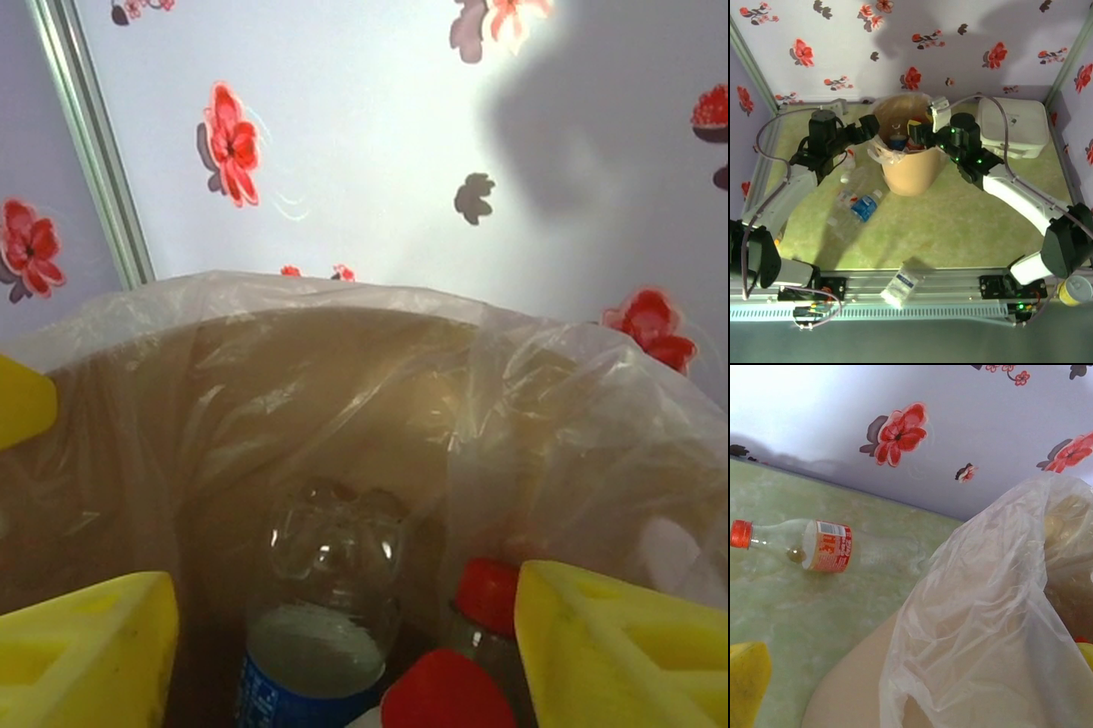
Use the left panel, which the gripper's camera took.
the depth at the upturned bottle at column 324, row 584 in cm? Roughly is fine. 24
